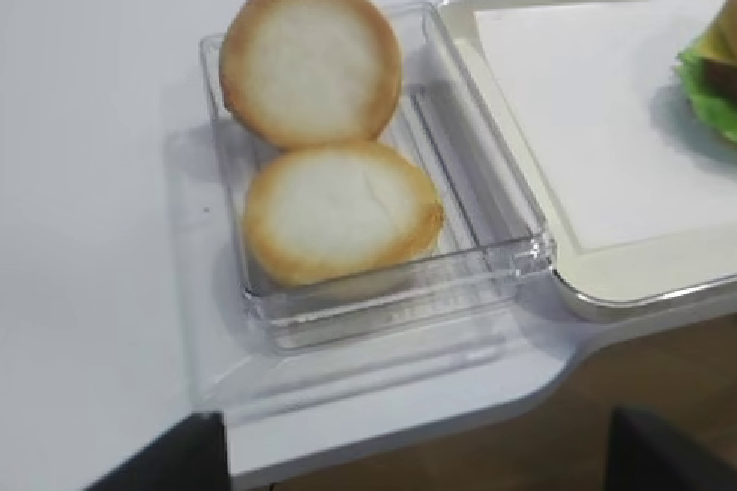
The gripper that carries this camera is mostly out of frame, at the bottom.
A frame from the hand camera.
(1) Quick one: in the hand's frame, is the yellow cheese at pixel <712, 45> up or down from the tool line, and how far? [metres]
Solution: It's 0.062 metres up in the gripper's frame.
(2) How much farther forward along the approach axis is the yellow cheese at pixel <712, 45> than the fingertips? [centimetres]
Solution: The yellow cheese at pixel <712, 45>: 32.4 centimetres.
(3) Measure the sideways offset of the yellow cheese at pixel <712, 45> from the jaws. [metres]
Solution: Roughly 0.167 metres to the right.
